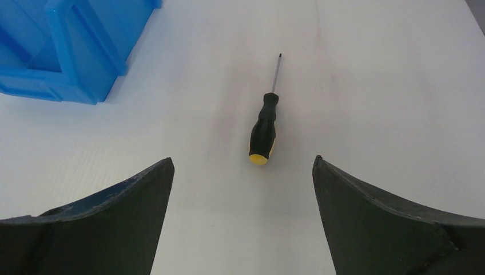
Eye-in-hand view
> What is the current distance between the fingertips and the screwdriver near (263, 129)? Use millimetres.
104
